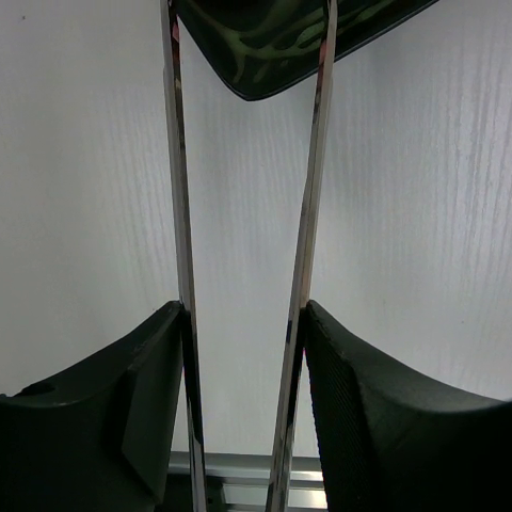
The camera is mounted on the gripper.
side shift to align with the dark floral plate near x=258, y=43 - right by 7 millimeters
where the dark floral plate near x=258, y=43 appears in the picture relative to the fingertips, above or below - above
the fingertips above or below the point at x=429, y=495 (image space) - above
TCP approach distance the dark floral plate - 110 millimeters
